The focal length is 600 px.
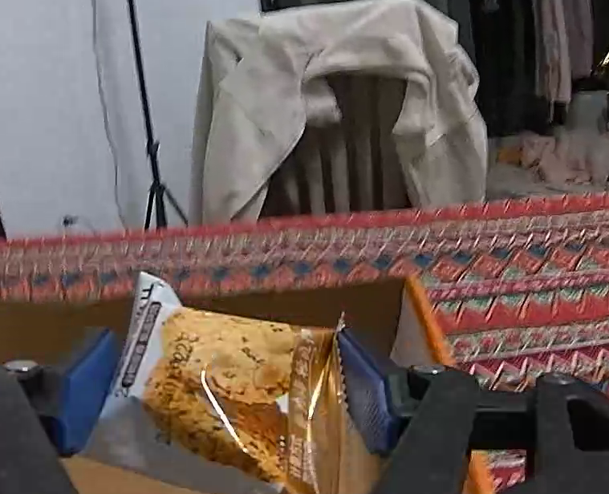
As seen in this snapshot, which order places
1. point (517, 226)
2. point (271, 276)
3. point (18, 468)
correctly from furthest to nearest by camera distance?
point (517, 226) > point (271, 276) > point (18, 468)

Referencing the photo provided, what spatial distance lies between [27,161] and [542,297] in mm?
1265

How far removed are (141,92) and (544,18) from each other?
2.149 metres

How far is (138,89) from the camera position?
171.9 centimetres

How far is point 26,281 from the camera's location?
0.532 m

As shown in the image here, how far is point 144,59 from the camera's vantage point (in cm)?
169.7

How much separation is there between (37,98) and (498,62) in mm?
2501

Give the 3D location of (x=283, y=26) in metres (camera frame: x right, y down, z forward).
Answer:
(-0.033, -0.418, 1.081)

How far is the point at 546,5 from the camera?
2710mm

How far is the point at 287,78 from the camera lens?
1094 mm

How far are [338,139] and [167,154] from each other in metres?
0.823

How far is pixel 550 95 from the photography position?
9.436 feet

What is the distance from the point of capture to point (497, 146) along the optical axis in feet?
10.659

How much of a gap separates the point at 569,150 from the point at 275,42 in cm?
259.7

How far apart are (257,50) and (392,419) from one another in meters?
1.071

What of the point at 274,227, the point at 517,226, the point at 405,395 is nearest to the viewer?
the point at 405,395

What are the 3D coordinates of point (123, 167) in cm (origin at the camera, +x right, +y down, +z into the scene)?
(-56.0, -24.6, 178.8)

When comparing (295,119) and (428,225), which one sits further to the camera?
(295,119)

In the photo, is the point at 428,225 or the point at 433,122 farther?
the point at 433,122

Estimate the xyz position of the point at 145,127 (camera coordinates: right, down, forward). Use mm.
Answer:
(-486, -365, 1764)

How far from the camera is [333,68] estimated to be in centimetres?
108.2

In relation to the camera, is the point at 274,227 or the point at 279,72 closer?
the point at 274,227

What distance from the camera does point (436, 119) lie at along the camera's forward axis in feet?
3.569
